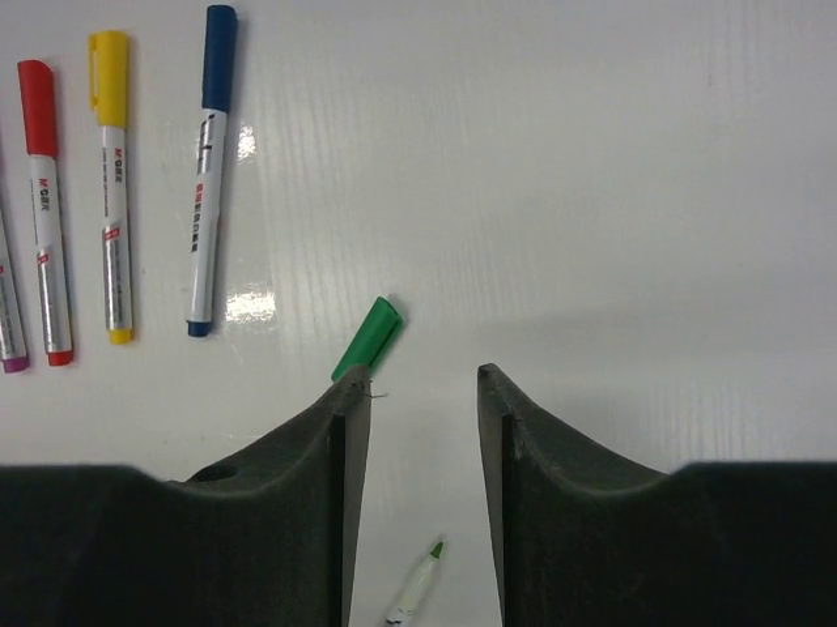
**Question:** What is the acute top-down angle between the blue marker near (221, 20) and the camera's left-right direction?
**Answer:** Approx. 82 deg

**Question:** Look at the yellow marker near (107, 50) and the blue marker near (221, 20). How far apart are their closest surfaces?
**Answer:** Approx. 1.3 inches

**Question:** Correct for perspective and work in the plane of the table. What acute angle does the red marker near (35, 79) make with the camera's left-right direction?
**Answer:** Approx. 90 deg

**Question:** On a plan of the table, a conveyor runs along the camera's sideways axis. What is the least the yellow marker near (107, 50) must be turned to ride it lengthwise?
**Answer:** Approx. 87 deg

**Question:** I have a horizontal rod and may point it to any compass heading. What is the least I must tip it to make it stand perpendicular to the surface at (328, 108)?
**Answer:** Approx. 90 deg

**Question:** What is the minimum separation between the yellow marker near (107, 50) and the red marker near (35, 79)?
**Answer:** Approx. 1.1 inches

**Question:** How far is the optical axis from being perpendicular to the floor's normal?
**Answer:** Approx. 76 deg

